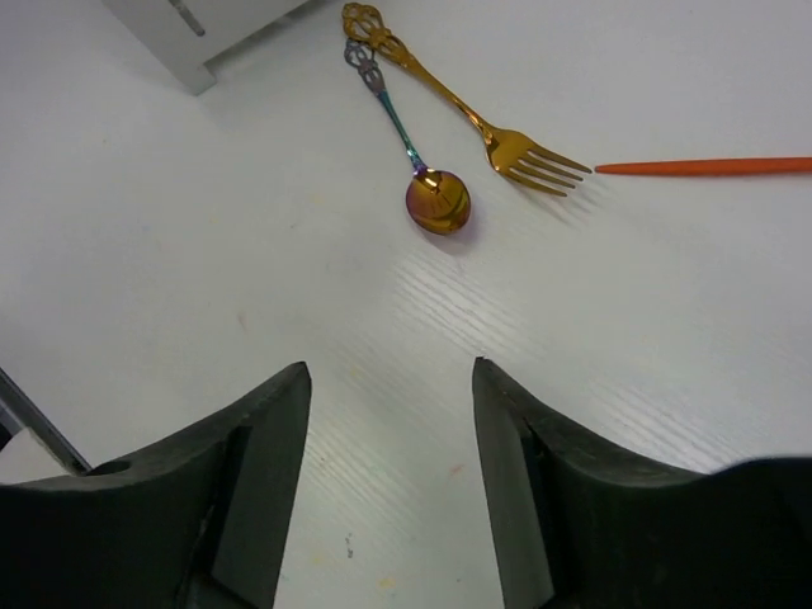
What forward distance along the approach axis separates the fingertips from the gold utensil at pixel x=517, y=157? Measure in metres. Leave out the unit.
0.165
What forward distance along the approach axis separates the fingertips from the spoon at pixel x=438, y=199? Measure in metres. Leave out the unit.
0.135
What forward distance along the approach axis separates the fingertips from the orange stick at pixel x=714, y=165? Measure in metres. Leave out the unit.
0.140
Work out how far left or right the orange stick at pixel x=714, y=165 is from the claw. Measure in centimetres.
right by 16.5
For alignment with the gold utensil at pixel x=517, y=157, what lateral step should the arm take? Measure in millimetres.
right by 67
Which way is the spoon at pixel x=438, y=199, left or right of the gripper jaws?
right
